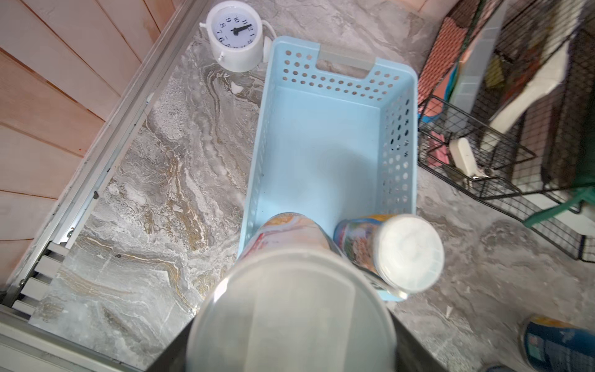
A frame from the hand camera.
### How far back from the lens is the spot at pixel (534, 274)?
Depth: 36.0 cm.

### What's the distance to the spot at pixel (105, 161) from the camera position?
Approximately 31.1 cm.

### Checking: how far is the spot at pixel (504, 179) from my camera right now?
I'd say 34.5 cm.

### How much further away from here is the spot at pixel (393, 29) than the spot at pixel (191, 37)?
by 5.3 cm

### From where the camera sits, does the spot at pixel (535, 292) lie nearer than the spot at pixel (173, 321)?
no

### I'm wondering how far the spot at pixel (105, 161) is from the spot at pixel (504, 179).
Around 63.3 cm.

